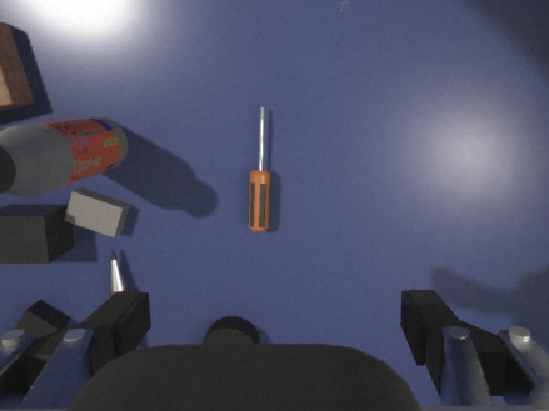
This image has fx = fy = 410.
Q1. Looking through the wrist camera, do I go up or down to face the bottle near <35, 158> head-on?
A1. up

Q2. How far must the fingertips go to be at the block near <25, 234>?
A2. about 0.30 metres

Q3. Lateral offset, tool tip to pixel <223, 88>?
A3. 0.06 metres to the left

Q4. Find the depth of the bottle near <35, 158>.
A4. about 0.25 metres

Q5. Please state the horizontal and vertical adjustment that aligns the gripper's axis with pixel <8, 320>.
A5. 0.27 metres to the left, 0.15 metres down

Q6. Tell me how to nudge the arm so it's aiming right at pixel <200, 155>.
A6. 0.08 metres to the left, 0.01 metres up

